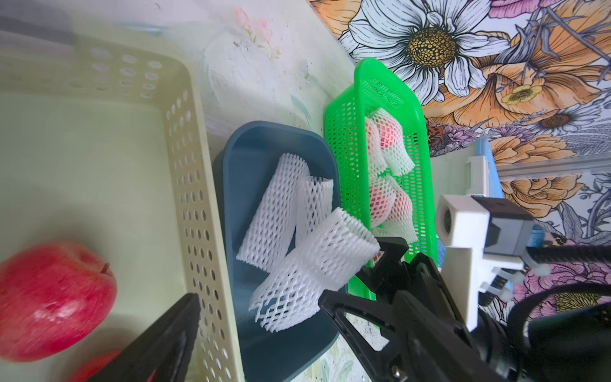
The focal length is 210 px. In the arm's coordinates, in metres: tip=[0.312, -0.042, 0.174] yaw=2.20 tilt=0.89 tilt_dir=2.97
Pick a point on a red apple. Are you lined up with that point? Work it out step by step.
Red apple: pixel (58, 283)
Going straight down, the gripper lands at: (222, 267)
Gap right in the image ≈ -0.085 m
Gap up in the image ≈ 0.000 m
Image right, in the arm's axes = (cos(yaw), sin(yaw)) = (cos(2.20), sin(2.20)) = (-0.589, 0.808)
Image up, in the arm's axes = (-sin(yaw), cos(yaw)) = (-0.808, -0.589)
Move = gap right × image right + gap up × image up = -0.085 × (-0.589, 0.808) + 0.000 × (-0.808, -0.589) = (0.050, -0.069) m
Goal = tip + move = (0.312, -0.042) + (0.050, -0.069) = (0.362, -0.111) m
Distance to move = √(0.050² + (-0.069)²) = 0.085 m
Lined up (within 0.02 m)? 0.085 ≥ 0.02, so no
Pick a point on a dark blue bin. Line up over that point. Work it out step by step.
Dark blue bin: pixel (278, 354)
Going straight down, the gripper lands at: (222, 267)
Gap right in the image ≈ 0.086 m
Gap up in the image ≈ -0.111 m
Image right, in the arm's axes = (cos(yaw), sin(yaw)) = (cos(2.20), sin(2.20)) = (-0.589, 0.808)
Image up, in the arm's axes = (-sin(yaw), cos(yaw)) = (-0.808, -0.589)
Move = gap right × image right + gap up × image up = 0.086 × (-0.589, 0.808) + (-0.111) × (-0.808, -0.589) = (0.039, 0.135) m
Goal = tip + move = (0.312, -0.042) + (0.039, 0.135) = (0.351, 0.093) m
Distance to move = √(0.039² + 0.135²) = 0.141 m
Already lined up (within 0.02 m)? 0.141 ≥ 0.02, so no
